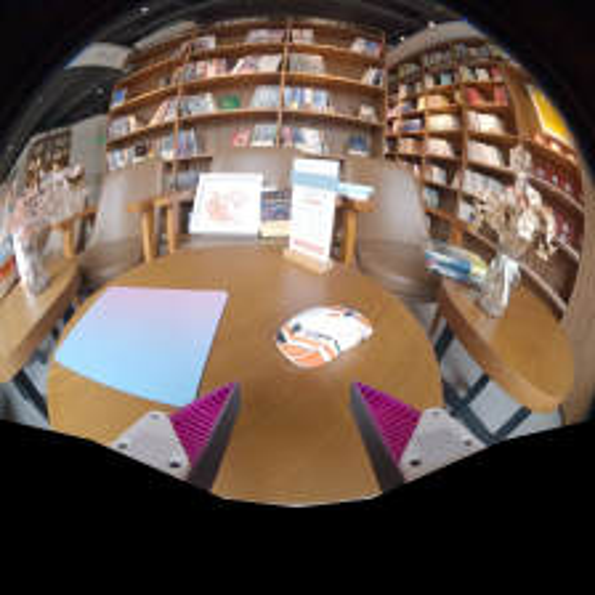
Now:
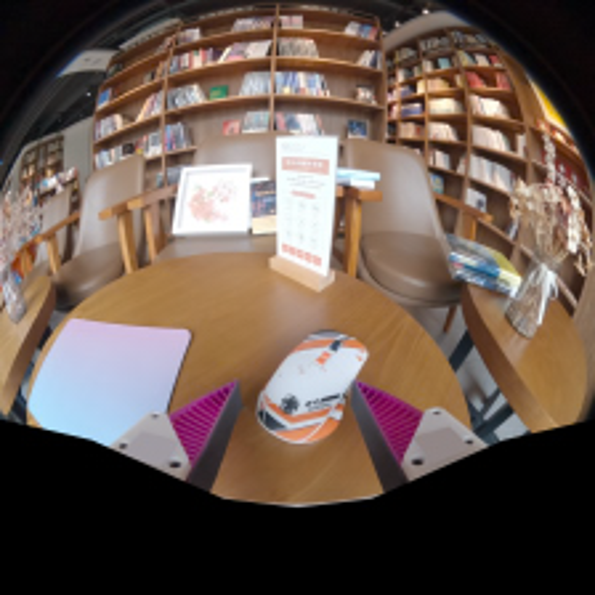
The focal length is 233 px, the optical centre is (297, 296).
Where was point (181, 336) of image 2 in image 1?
[219, 296]
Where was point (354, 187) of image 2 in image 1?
[350, 198]
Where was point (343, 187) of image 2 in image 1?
[342, 198]
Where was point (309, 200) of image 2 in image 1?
[316, 206]
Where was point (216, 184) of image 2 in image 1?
[230, 191]
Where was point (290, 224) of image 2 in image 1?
[301, 223]
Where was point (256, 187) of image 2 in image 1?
[266, 195]
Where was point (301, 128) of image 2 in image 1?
[306, 143]
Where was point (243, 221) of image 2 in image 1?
[253, 225]
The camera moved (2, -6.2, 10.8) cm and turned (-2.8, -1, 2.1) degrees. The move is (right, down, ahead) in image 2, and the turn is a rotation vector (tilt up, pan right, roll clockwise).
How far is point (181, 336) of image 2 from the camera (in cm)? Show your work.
In image 1: (219, 296)
Lens distortion: too large to triangulate
Estimated depth ≈ 24.6 cm
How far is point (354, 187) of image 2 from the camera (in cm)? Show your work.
In image 1: (350, 198)
Lens distortion: too large to triangulate
Estimated depth ≈ 56.4 cm
